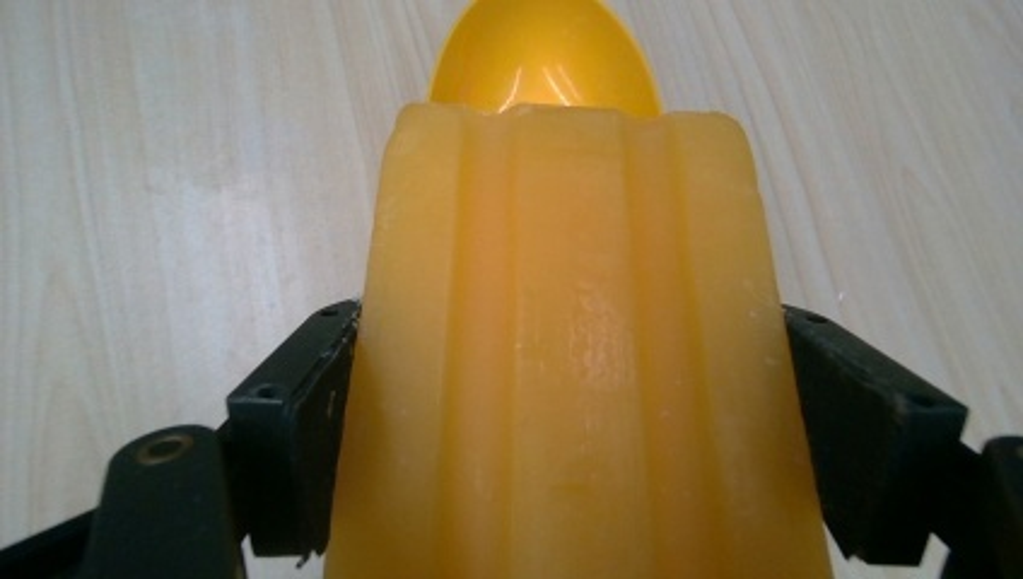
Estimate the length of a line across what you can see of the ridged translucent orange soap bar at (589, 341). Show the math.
True span ≈ 6.6 cm
Edge pixels: (358, 341), (785, 341)
Span in the image = 785 − 358 = 427 px
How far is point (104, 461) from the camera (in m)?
0.183
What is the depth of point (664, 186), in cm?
8.8
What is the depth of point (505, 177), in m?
0.088
